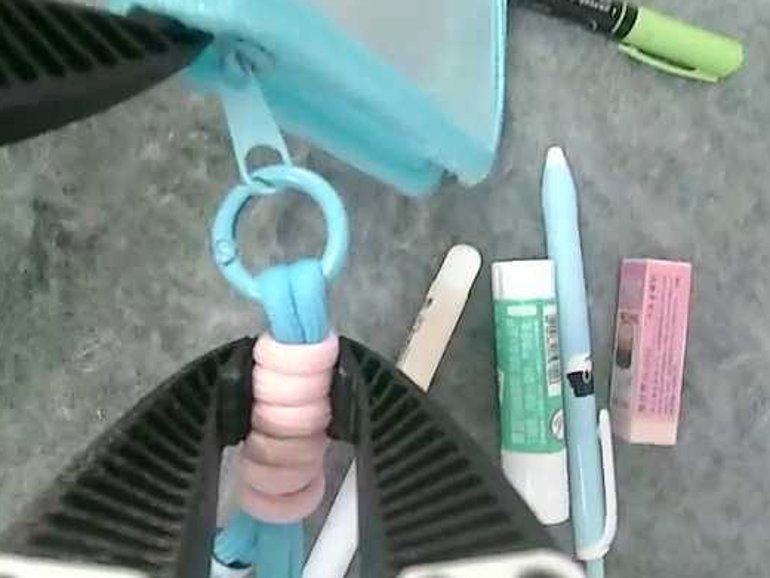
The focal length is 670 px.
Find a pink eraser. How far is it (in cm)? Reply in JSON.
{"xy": [652, 351], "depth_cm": 22.0}
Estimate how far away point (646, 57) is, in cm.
23.7
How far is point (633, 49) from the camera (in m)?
0.237
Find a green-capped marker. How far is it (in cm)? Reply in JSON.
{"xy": [627, 24], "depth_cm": 23.1}
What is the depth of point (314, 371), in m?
0.124
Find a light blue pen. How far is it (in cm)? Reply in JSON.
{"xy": [575, 360], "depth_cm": 21.9}
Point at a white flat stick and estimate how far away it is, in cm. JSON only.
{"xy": [434, 316], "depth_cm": 21.9}
